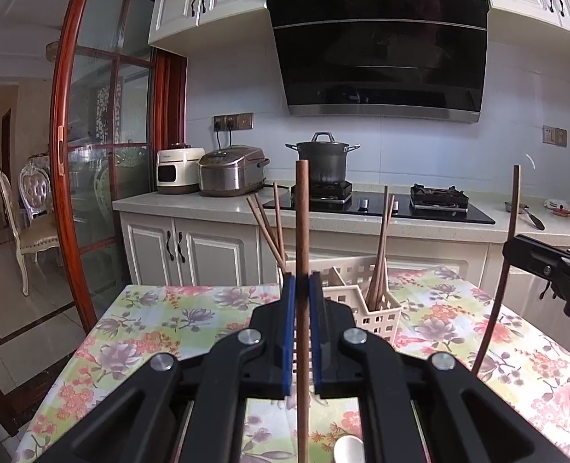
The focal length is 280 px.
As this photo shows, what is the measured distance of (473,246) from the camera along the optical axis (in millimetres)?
714

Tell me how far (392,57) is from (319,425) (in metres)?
1.212

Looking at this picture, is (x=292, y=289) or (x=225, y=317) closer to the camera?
(x=292, y=289)

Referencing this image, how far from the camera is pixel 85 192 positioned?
1.178 metres

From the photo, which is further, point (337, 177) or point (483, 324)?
point (337, 177)

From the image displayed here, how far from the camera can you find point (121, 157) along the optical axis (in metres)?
1.372

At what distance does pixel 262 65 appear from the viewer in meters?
1.352

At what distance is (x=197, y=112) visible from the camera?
5.155 ft

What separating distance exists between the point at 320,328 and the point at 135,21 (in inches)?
74.07

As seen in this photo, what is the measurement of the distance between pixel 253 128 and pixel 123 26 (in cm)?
103.0

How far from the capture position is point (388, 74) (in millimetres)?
1001

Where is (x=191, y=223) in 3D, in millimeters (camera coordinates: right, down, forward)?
(-361, -28, 1053)

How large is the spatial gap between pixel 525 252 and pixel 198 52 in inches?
71.89

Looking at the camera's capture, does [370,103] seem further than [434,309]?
Yes

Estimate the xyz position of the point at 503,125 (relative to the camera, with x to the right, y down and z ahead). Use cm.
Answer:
(105.8, -49.9, 100.6)

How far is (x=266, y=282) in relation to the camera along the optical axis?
1.004 meters

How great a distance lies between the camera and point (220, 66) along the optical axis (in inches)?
56.59

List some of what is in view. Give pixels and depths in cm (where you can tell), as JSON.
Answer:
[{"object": "wooden sliding glass door", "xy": [88, 139]}, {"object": "white slotted utensil basket", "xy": [363, 304], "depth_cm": 31.1}, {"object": "floral cloth", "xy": [156, 323], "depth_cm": 46.8}, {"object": "brown wooden chopstick", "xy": [302, 231]}, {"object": "pot", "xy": [325, 160], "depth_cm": 103.0}]
